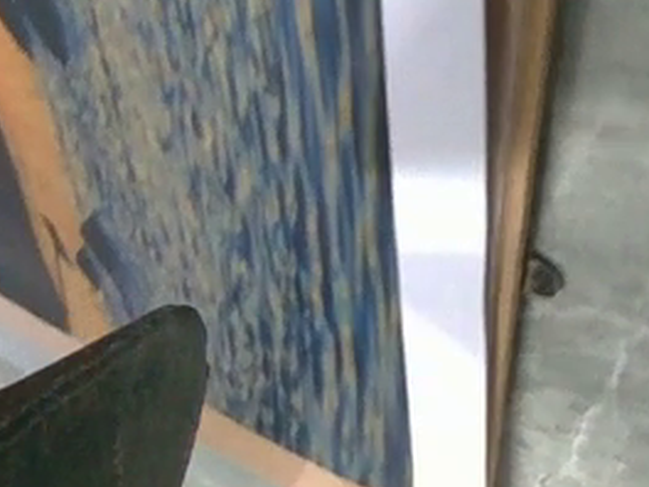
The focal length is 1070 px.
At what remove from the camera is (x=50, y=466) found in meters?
0.106

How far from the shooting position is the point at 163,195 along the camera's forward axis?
0.213 metres

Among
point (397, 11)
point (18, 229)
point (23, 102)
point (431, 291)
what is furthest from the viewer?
point (18, 229)

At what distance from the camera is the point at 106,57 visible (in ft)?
0.631

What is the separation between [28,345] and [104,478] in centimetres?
21.6

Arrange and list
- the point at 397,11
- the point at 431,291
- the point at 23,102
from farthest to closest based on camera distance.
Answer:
the point at 23,102 > the point at 431,291 > the point at 397,11

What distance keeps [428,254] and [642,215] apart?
0.130 ft

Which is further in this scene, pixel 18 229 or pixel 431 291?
pixel 18 229

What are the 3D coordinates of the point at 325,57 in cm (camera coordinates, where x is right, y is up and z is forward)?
(0.1, 2.7, 15.5)

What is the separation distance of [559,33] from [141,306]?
14.7 centimetres

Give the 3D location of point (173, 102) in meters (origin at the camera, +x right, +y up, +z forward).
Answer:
(-0.025, 0.024, 0.188)

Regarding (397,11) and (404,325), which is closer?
(397,11)

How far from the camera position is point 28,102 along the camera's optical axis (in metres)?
0.220

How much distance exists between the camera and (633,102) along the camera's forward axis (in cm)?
13.1

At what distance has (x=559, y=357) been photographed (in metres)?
0.177

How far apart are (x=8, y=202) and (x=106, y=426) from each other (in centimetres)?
15.4

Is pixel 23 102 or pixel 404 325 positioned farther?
pixel 23 102

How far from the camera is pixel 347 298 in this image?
0.196 meters

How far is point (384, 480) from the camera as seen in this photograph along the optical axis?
9.45 inches

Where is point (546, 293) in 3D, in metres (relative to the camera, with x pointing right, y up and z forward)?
(0.035, -0.008, 0.167)

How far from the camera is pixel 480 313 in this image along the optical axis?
0.175 metres

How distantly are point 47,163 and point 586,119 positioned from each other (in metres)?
0.132

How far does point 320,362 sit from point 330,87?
0.076m
